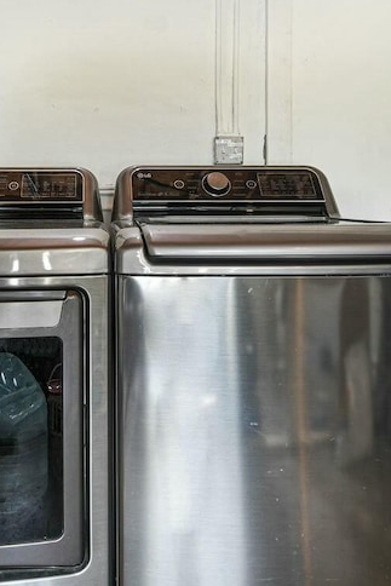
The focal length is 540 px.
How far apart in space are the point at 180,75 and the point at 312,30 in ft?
1.81

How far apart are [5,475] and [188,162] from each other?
1351 millimetres

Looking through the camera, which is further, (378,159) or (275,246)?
(378,159)

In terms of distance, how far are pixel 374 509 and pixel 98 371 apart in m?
0.61

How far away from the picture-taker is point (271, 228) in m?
1.16

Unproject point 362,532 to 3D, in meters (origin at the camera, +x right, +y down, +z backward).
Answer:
(0.32, 0.45, -1.22)

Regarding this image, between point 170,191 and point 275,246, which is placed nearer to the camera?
point 275,246

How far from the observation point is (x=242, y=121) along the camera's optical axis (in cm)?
207

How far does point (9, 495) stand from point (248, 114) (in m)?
1.56

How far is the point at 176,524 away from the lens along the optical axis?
3.83 ft

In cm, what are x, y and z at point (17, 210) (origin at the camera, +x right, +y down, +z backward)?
(-52, -24, -152)

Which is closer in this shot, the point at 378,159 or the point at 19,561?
the point at 19,561

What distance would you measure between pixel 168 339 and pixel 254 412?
22 centimetres

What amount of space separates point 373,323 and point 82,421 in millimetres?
611

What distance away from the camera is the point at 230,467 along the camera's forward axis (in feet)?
3.80

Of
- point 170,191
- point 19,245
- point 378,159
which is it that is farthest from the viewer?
point 378,159

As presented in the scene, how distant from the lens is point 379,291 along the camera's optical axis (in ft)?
3.77

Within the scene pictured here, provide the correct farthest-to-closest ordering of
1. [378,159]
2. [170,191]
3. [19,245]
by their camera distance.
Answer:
[378,159] → [170,191] → [19,245]

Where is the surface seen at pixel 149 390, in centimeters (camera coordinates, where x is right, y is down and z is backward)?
(-10, 19, -112)

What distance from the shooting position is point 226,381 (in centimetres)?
113

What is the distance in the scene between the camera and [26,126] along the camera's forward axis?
198 centimetres

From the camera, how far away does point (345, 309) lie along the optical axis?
1140mm

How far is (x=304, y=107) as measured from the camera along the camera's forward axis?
212 cm
